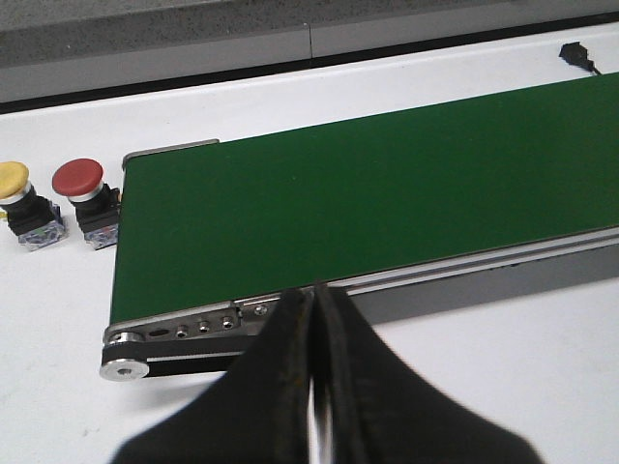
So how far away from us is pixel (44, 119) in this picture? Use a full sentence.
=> The distance between the lens and pixel (44, 119) is 53.8 centimetres.
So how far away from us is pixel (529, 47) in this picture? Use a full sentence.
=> The distance between the lens and pixel (529, 47) is 56.4 centimetres.
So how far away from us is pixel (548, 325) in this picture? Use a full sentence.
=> The distance between the lens and pixel (548, 325) is 34.3 centimetres.
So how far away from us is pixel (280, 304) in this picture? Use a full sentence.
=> The distance between the lens and pixel (280, 304) is 10.7 centimetres.
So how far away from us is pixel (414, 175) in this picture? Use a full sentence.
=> The distance between the lens and pixel (414, 175) is 35.4 centimetres.
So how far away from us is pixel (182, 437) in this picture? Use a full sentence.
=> The distance between the lens and pixel (182, 437) is 6.0 centimetres.
